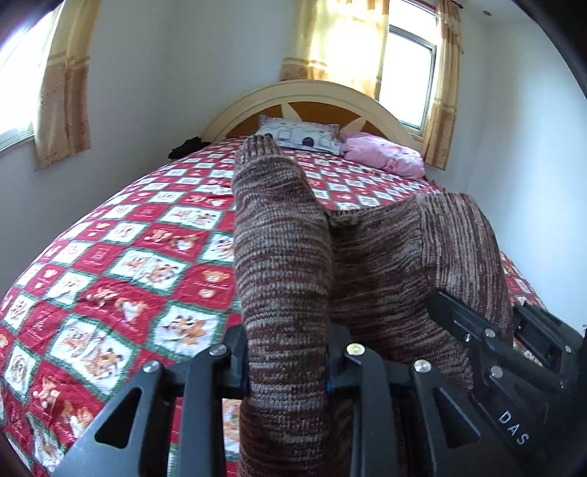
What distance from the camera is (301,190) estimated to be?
0.126 metres

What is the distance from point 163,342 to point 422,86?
2261mm

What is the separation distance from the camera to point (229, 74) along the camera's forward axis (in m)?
1.346

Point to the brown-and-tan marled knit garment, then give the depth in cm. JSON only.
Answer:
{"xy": [286, 278], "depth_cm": 9.2}

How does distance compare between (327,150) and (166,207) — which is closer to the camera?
(166,207)

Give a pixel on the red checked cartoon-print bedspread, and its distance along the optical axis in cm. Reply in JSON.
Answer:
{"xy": [121, 264], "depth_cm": 32.4}

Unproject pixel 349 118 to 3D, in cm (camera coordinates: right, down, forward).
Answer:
(47.8, -100.2, 145.2)

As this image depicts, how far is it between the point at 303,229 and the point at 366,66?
190.0cm

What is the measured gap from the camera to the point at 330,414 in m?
0.070

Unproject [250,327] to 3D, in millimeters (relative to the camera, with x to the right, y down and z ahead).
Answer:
(-15, 31, 87)

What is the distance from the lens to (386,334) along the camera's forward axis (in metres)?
0.128

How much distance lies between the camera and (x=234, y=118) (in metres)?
1.521

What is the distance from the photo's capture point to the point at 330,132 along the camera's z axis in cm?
139.7

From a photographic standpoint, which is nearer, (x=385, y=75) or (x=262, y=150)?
(x=262, y=150)

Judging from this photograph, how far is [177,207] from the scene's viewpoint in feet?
1.693

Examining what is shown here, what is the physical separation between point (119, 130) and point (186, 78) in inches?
29.21

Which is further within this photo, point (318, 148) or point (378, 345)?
point (318, 148)

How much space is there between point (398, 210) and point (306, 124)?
5.034 feet

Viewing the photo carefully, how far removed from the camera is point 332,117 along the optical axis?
4.803 ft
